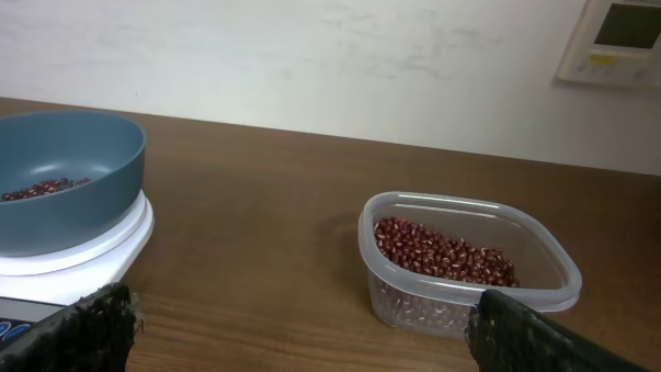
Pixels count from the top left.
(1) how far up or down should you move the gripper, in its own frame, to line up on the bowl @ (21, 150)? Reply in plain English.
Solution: Shift 2.1 inches down.
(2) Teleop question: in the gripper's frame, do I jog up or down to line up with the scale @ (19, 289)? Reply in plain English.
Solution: You'd move down.
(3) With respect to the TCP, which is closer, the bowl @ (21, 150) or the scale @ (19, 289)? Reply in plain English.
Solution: The answer is the scale.
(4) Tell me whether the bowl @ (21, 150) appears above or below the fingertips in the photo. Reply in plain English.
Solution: In the photo, the bowl @ (21, 150) is above the fingertips.
